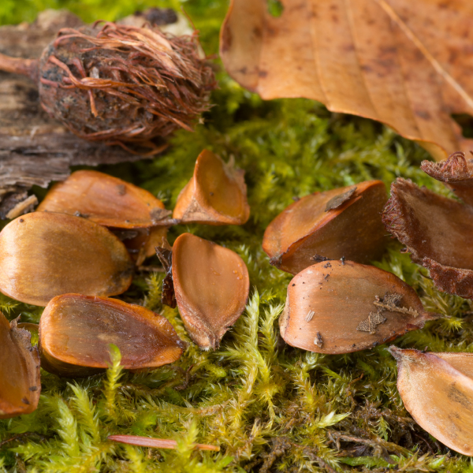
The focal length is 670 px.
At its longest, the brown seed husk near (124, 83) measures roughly 0.8 in.
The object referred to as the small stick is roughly 0.4 in long.
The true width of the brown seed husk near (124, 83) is 0.6 in.
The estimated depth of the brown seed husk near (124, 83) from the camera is 3.1 in.
